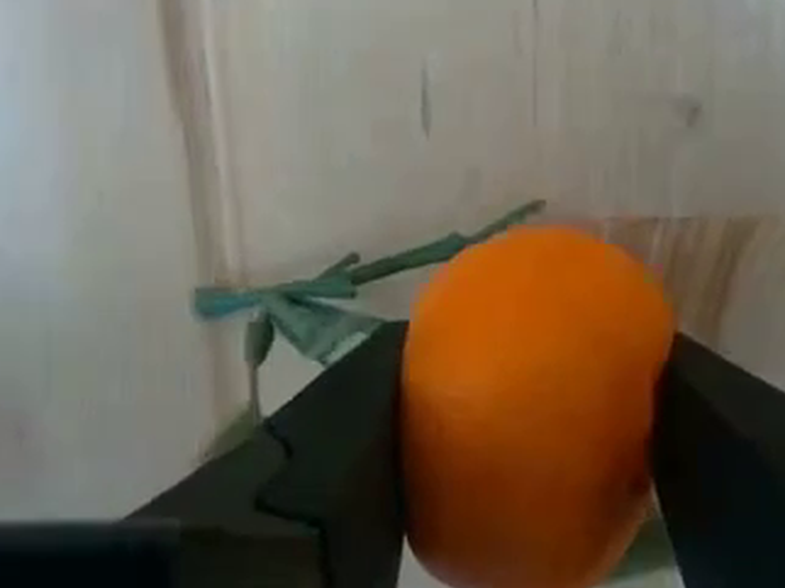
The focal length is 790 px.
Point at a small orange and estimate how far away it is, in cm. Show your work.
Location: (542, 328)
Edge pixels: (403, 395), (649, 431)
Apparent size = √((649 − 403)² + (431 − 395)²) = 249 px
Physical size ≈ 2.7 cm
Depth = focal length × physical size / apparent size = 790 × 2.7 / 249 = 8.6 cm
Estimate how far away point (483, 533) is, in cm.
8.1
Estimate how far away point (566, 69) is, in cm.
11.8
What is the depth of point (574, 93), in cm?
11.8
